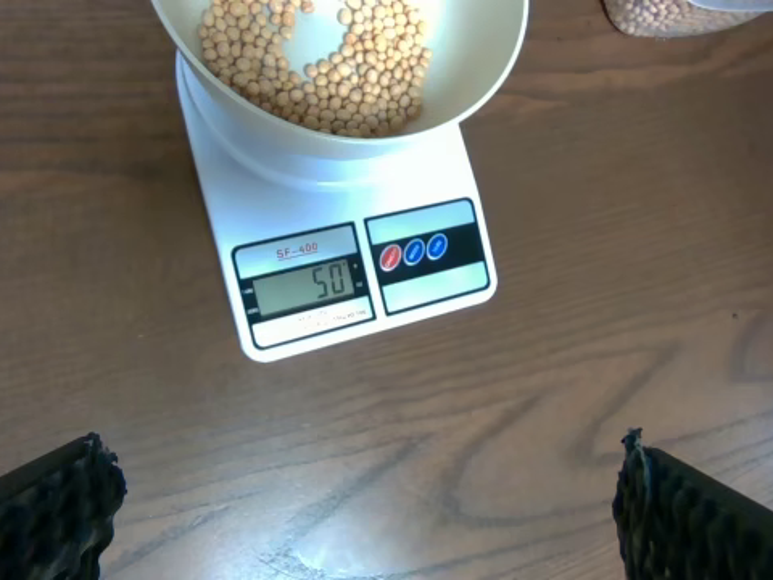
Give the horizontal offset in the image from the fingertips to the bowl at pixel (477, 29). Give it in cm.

It comes to 5.2 cm right.

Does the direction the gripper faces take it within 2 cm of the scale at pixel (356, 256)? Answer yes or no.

no

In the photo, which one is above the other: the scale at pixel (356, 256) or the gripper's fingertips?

The scale at pixel (356, 256) appears above the gripper's fingertips in the photo.

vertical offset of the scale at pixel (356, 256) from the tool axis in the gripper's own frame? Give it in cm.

It's 3.7 cm down.

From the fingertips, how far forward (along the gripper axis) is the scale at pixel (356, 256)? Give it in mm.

Close to 195 mm.

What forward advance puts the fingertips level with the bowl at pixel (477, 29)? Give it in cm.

Approx. 21.5 cm.

